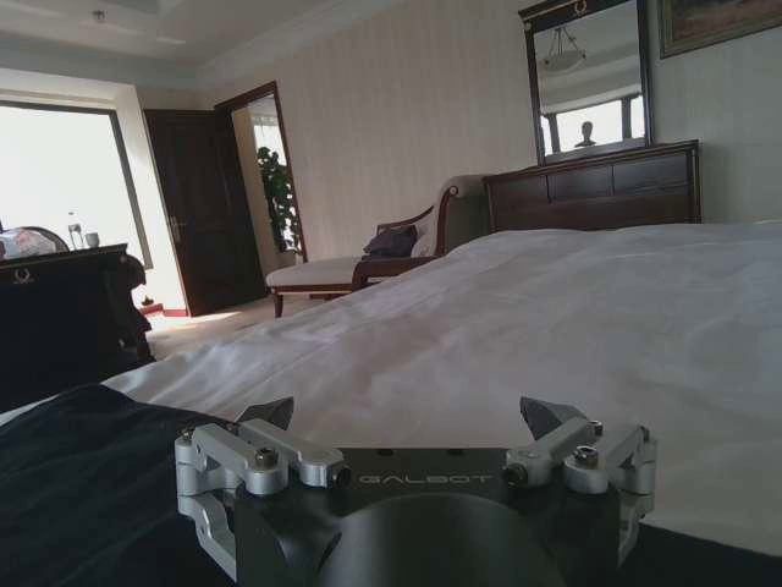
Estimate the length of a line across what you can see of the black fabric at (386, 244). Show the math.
Real size ≈ 39.9 cm
Edges: (364, 248), (416, 239)
Size in the image = √((416 − 364)² + (248 − 239)²) = 53 px
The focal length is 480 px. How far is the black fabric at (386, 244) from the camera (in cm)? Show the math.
Depth = focal length × real size / size in the image = 480 × 39.9 / 53 = 361.4 cm
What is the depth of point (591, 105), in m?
3.008
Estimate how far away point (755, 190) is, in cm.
268.1
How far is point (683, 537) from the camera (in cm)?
22.2
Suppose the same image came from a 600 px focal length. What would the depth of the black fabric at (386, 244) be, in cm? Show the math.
Depth = focal length × real size / size in the image = 600 × 39.9 / 53 = 451.7 cm
